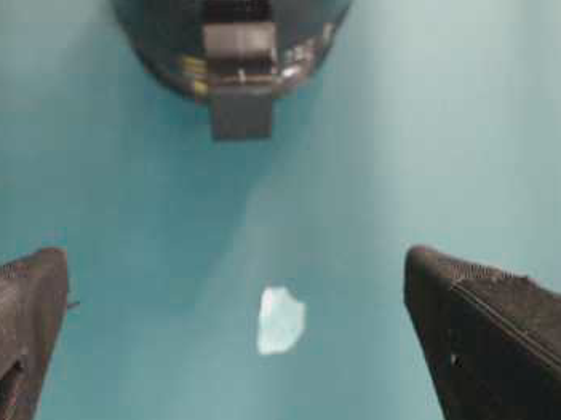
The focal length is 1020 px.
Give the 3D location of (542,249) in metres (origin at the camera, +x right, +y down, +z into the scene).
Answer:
(0.074, 0.011, 0.290)

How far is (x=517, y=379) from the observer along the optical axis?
0.119 m

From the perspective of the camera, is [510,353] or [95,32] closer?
[510,353]

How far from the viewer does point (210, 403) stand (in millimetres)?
272

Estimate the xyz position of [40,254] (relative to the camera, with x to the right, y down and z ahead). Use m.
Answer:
(-0.037, 0.007, 0.154)

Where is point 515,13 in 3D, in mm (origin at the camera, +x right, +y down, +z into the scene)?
(73, -61, 318)

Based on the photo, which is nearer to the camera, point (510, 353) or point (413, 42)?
point (510, 353)

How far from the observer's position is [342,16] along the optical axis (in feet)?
0.953

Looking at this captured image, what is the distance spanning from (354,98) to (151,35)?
0.221 feet

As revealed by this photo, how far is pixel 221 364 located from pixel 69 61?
104 millimetres

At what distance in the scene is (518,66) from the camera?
1.021ft

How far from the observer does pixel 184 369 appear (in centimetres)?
27.5

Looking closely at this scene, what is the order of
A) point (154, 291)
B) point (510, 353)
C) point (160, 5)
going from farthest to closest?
1. point (154, 291)
2. point (160, 5)
3. point (510, 353)

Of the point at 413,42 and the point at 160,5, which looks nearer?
the point at 160,5

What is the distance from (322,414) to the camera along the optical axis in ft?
0.891

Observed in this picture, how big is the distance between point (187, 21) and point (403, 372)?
0.110 metres

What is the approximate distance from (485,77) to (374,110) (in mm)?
36

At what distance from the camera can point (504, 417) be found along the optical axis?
5.41 inches

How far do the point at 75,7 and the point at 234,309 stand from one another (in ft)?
0.356

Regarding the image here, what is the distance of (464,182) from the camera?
0.297 m

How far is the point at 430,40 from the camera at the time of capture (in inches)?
12.33

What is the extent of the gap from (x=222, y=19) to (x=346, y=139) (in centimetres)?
7.1

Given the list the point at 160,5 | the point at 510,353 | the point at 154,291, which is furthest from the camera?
the point at 154,291
